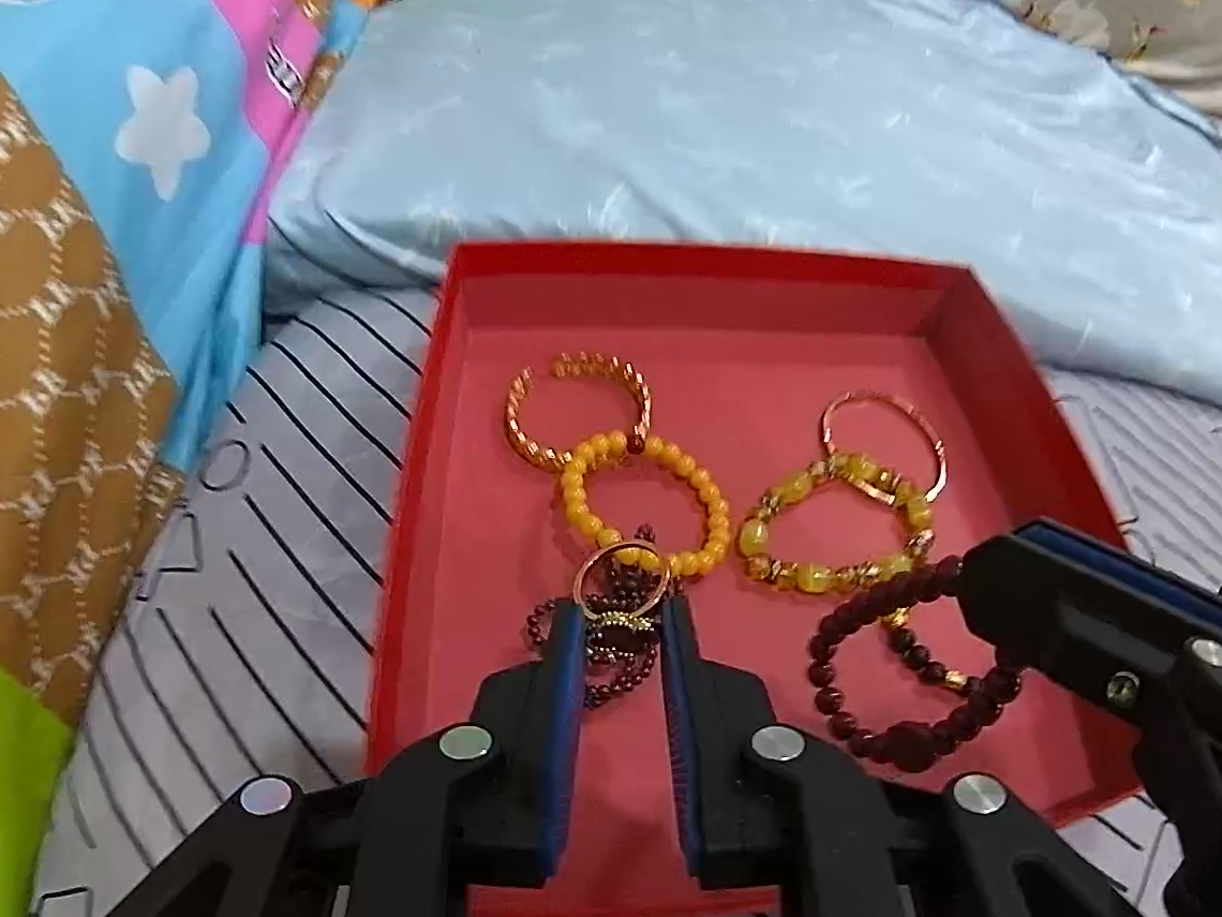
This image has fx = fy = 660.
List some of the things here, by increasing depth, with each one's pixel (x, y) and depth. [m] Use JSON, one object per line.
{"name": "dark bead necklace", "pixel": [621, 657], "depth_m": 0.197}
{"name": "gold bangle", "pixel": [599, 450], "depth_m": 0.236}
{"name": "gold bangle", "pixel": [857, 470], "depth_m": 0.248}
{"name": "gold bangle", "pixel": [581, 364], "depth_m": 0.277}

